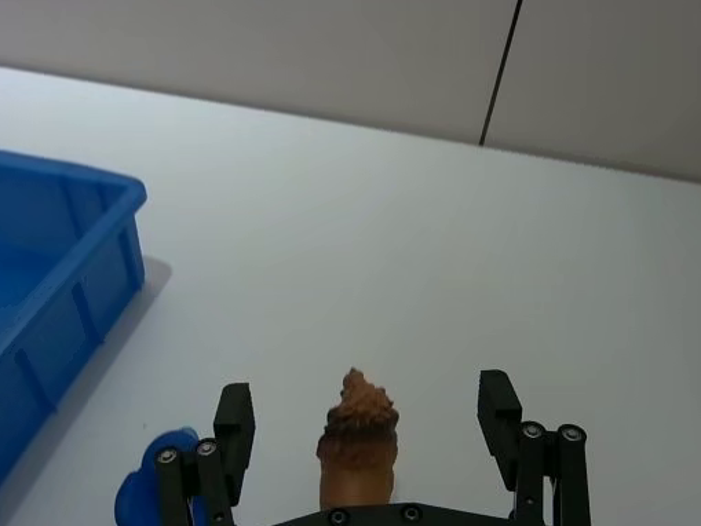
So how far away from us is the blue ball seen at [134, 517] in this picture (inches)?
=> 8.8
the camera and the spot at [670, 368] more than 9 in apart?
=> Yes.
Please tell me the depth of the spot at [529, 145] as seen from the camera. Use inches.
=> 21.2
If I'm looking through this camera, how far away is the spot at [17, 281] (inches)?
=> 13.4
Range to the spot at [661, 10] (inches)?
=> 17.2
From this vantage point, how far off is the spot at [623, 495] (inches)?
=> 11.1
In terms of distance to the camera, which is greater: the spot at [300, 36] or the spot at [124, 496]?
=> spot at [300, 36]
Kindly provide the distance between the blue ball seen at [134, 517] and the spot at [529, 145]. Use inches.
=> 18.5
